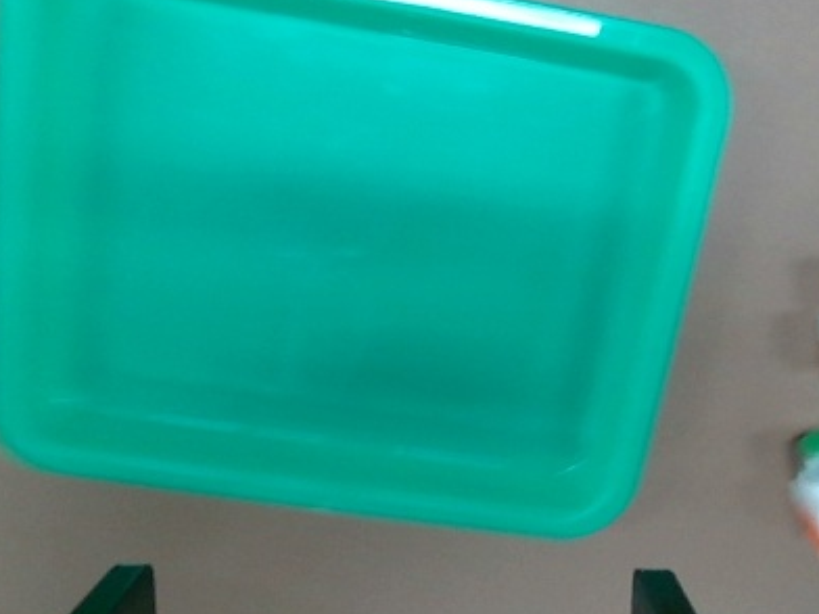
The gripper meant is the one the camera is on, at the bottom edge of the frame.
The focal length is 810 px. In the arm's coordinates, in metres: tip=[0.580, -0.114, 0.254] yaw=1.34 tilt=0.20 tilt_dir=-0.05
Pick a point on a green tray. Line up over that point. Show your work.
Green tray: pixel (345, 230)
Where the gripper would land: (407, 260)
Gap right in the picture: about -0.030 m
Gap up in the picture: about 0.015 m
Picture right, in the arm's axes = (cos(yaw), sin(yaw)) = (cos(1.34), sin(1.34)) = (0.229, 0.973)
Picture up, in the arm's axes = (-sin(yaw), cos(yaw)) = (-0.973, 0.229)
Move = gap right * picture right + gap up * picture up = -0.030 * (0.229, 0.973) + 0.015 * (-0.973, 0.229) = (-0.021, -0.026) m
Goal = tip + move = (0.580, -0.114) + (-0.021, -0.026) = (0.559, -0.140) m
Length of the move = sqrt((-0.021)^2 + (-0.026)^2) = 0.033 m
Already lined up (within 0.02 m)? 0.033 >= 0.02, so no
